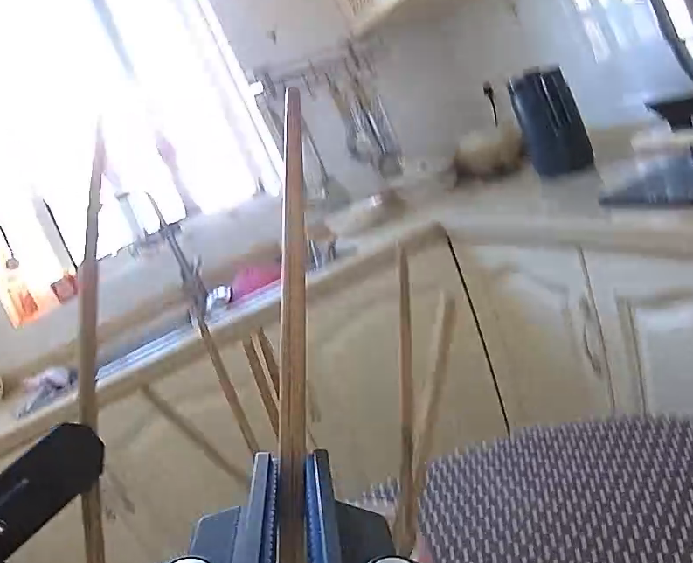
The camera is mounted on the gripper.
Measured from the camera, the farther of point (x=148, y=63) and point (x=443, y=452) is point (x=148, y=63).
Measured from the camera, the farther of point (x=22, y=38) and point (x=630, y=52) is point (x=22, y=38).
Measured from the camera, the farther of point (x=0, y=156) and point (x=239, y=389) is point (x=0, y=156).
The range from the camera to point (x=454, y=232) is 103.2 cm.
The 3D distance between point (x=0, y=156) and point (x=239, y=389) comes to 108.5 cm.
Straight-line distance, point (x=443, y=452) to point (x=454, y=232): 47.5 cm.
